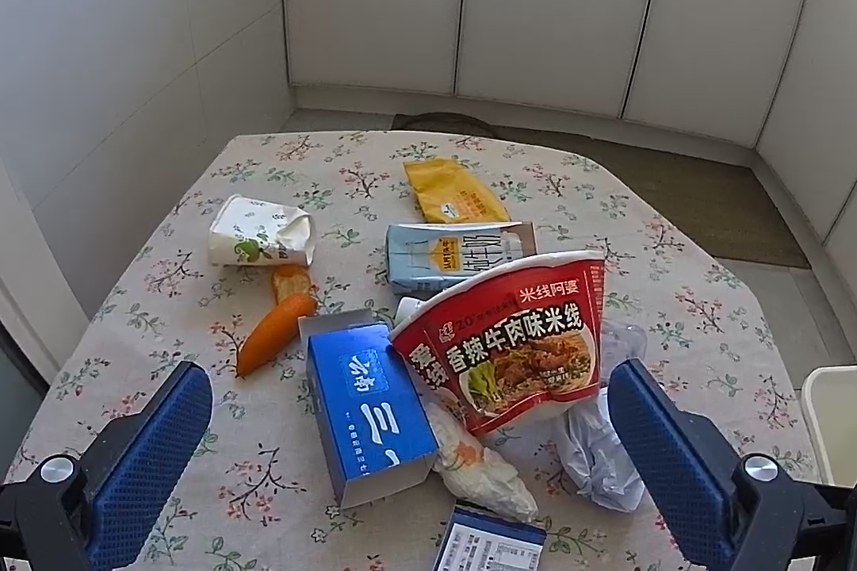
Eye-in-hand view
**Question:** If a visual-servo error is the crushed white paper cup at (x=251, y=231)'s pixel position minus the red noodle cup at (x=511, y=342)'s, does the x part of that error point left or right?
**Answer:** left

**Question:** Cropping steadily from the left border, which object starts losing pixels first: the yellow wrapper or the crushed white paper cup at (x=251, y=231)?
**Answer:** the crushed white paper cup

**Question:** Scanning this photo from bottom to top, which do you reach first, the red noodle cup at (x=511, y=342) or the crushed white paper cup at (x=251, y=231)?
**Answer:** the red noodle cup

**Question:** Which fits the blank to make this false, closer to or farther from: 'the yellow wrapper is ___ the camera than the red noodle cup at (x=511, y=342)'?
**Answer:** closer to

